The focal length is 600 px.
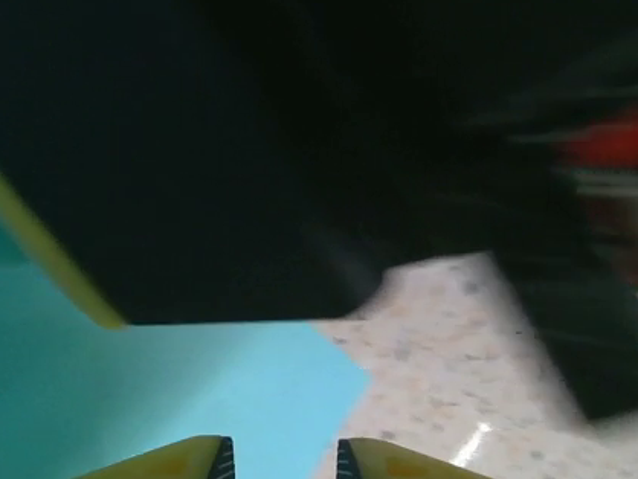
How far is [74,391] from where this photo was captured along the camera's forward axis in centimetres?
11.1

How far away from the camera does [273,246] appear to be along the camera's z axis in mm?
65

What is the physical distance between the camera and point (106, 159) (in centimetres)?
6.5

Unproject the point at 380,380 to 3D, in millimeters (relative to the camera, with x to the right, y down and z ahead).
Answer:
(15, 36, 151)

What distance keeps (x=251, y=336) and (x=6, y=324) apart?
0.165ft

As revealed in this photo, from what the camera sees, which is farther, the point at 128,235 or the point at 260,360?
the point at 260,360

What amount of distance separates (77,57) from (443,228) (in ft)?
0.14

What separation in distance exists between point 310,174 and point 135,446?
3.22 inches

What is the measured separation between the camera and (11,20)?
0.06m

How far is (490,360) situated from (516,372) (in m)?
0.01

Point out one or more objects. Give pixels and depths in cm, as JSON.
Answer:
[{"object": "paper", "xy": [20, 401], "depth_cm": 10.6}]

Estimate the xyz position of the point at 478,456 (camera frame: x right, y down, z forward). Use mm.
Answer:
(44, 61, 168)

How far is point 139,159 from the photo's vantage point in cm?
6.4

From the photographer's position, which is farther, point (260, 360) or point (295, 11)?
point (260, 360)

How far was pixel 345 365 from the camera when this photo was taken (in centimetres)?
14.5

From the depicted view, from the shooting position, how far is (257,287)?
6.8cm

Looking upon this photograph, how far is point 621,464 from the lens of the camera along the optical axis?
0.20 metres

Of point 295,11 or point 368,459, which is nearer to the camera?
point 295,11
